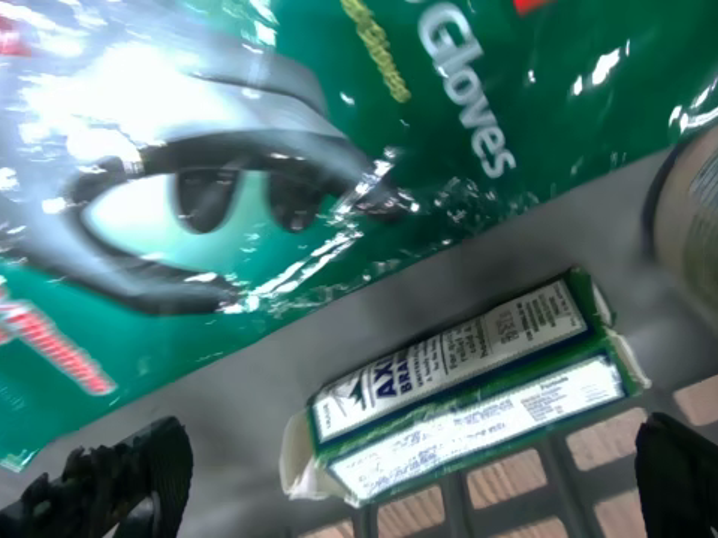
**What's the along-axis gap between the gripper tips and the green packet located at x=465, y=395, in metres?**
0.030

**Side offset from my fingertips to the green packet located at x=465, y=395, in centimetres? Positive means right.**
1.4

